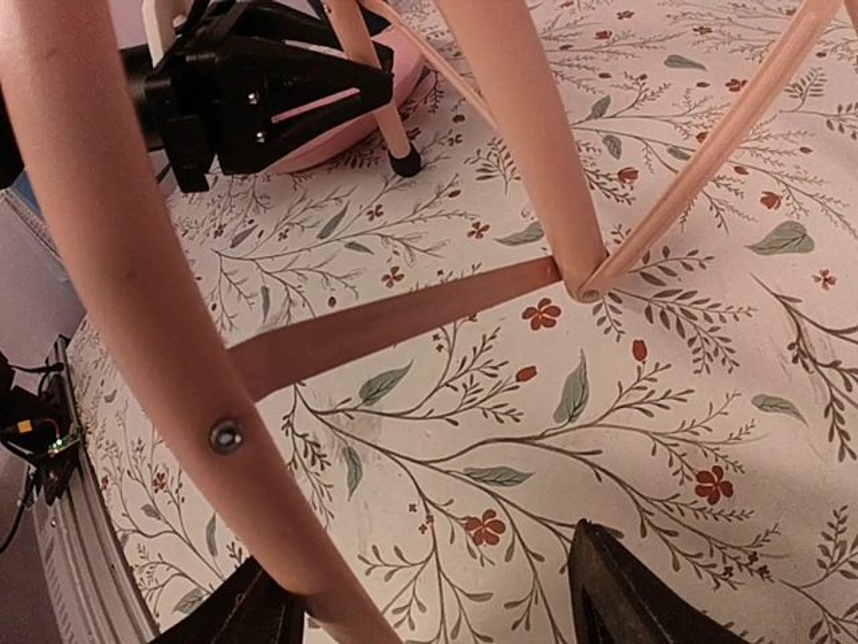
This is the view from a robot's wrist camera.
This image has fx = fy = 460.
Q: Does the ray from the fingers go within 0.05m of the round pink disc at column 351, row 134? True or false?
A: false
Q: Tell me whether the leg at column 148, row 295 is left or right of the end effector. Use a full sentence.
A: From the hand's current position, the leg at column 148, row 295 is to the left.
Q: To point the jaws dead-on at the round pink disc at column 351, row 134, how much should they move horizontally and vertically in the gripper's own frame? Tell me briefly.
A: You'd move 0.062m left and 0.075m up.
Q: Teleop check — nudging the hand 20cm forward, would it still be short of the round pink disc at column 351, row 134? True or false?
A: true
